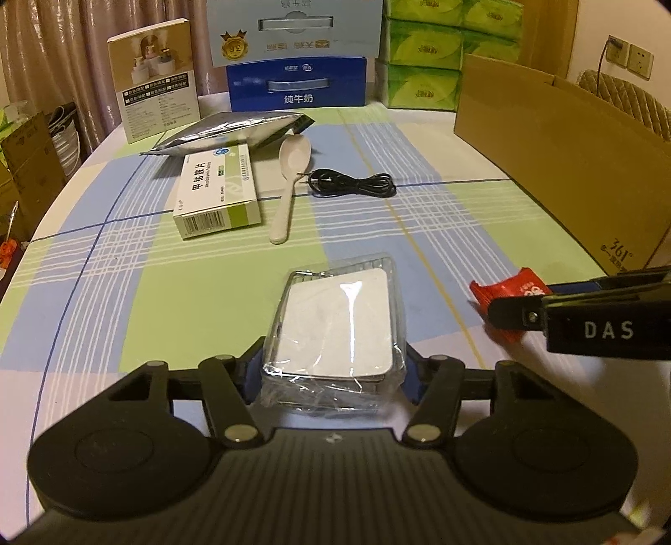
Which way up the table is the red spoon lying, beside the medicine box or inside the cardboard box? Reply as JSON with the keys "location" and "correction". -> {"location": "beside the medicine box", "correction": "The spoon is white, not red."}
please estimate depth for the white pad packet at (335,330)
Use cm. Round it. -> 14cm
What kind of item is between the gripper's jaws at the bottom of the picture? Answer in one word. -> Packet
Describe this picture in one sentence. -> A black gripper reaches over a table with a checked cloth, where a clear-wrapped packet, a spoon, a coiled black cable, a small red packet and various boxes are laid out.
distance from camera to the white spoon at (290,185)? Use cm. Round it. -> 30cm
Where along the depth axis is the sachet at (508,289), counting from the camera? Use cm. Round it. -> 17cm
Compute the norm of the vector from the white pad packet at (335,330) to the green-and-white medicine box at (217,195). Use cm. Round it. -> 17cm
